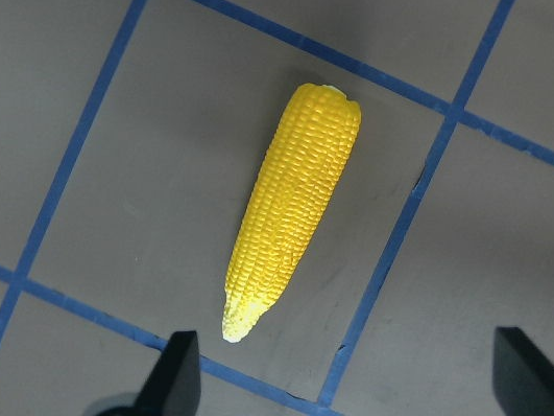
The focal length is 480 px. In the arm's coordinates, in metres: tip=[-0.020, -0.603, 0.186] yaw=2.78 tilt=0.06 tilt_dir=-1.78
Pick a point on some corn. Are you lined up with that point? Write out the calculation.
Corn: pixel (318, 125)
Going straight down, the gripper lands at: (324, 235)
Offset right in the image ≈ -0.005 m
Offset up in the image ≈ 0.077 m
Image right, in the arm's axes = (cos(yaw), sin(yaw)) = (cos(2.78), sin(2.78)) = (-0.935, 0.354)
Image up, in the arm's axes = (-sin(yaw), cos(yaw)) = (-0.354, -0.935)
Move = offset right × image right + offset up × image up = -0.005 × (-0.935, 0.354) + 0.077 × (-0.354, -0.935) = (-0.023, -0.074) m
Target = tip + move = (-0.020, -0.603) + (-0.023, -0.074) = (-0.043, -0.677) m
Length of the move = √((-0.023)² + (-0.074)²) = 0.077 m
Lined up (within 0.02 m)? 0.077 ≥ 0.02, so no
